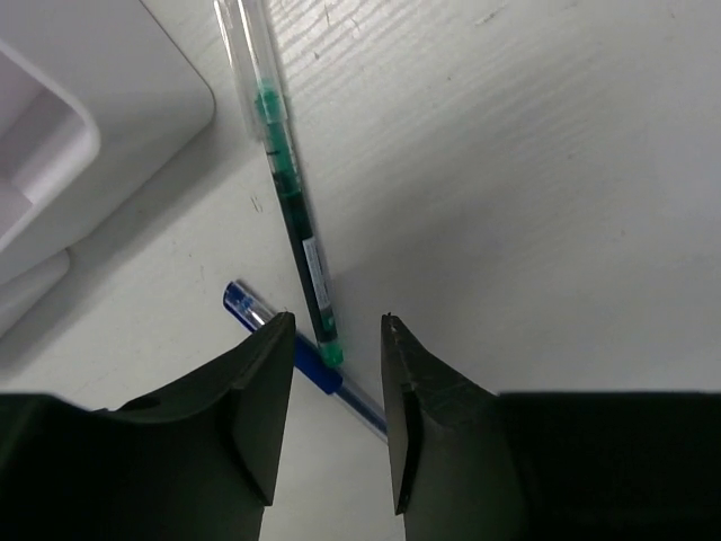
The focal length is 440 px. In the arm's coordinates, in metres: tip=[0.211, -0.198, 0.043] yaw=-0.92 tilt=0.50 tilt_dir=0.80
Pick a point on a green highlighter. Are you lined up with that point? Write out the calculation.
Green highlighter: at (243, 21)
Going straight down, the gripper lands at: (346, 284)
Gap right in the picture ≈ -0.033 m
Gap up in the picture ≈ 0.094 m
Picture right, in the arm's axes = (cos(yaw), sin(yaw)) = (cos(-0.92), sin(-0.92)) = (0.606, -0.796)
Picture up, in the arm's axes = (-sin(yaw), cos(yaw)) = (0.796, 0.606)
Move = gap right × picture right + gap up × picture up = -0.033 × (0.606, -0.796) + 0.094 × (0.796, 0.606) = (0.055, 0.083) m
New position = tip + move = (0.211, -0.198) + (0.055, 0.083) = (0.266, -0.115) m
Length of the move = √(0.055² + 0.083²) = 0.100 m
Lined up (within 0.02 m)? 0.100 ≥ 0.02, so no
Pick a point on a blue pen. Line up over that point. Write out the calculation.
Blue pen: at (241, 303)
Going straight down, the gripper lands at: (346, 284)
Gap right in the picture ≈ -0.044 m
Gap up in the picture ≈ -0.009 m
Picture right, in the arm's axes = (cos(yaw), sin(yaw)) = (cos(-0.92), sin(-0.92)) = (0.606, -0.796)
Picture up, in the arm's axes = (-sin(yaw), cos(yaw)) = (0.796, 0.606)
Move = gap right × picture right + gap up × picture up = -0.044 × (0.606, -0.796) + (-0.009) × (0.796, 0.606) = (-0.034, 0.030) m
New position = tip + move = (0.211, -0.198) + (-0.034, 0.030) = (0.177, -0.168) m
Length of the move = √((-0.034)² + 0.030²) = 0.045 m
Lined up before moving (within 0.02 m)? 0.045 ≥ 0.02, so no
